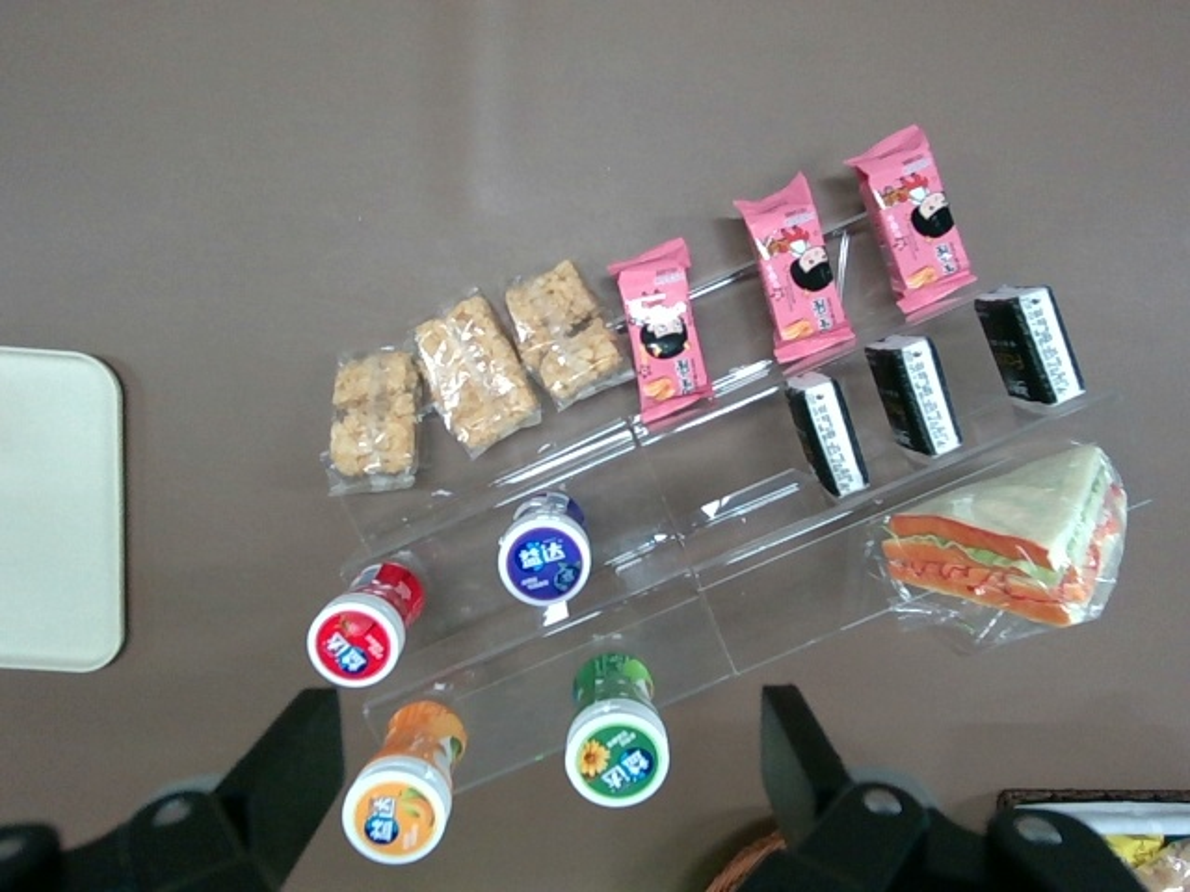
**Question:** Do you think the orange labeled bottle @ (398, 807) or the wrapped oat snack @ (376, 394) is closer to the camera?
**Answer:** Closer: the orange labeled bottle

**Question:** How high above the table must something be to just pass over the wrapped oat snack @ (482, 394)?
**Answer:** It reaches 5.7 cm.

